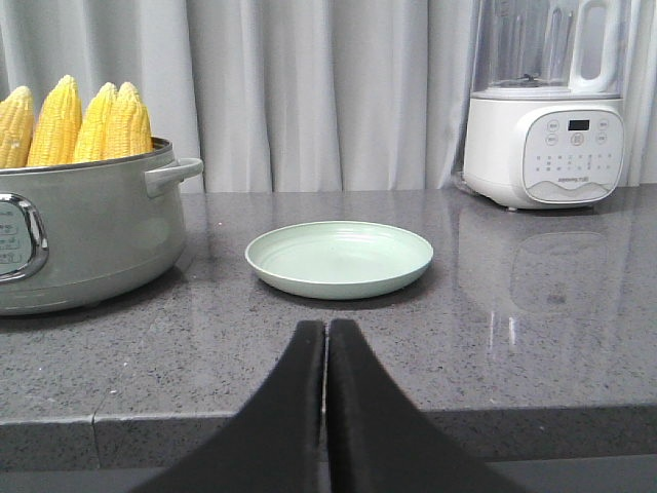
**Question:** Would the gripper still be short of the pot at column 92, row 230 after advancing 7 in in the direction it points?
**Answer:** Yes

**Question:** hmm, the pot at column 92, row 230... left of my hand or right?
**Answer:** left

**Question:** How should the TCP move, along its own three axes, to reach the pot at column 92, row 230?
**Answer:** 7.7 in left, 3.3 in down and 12.0 in forward

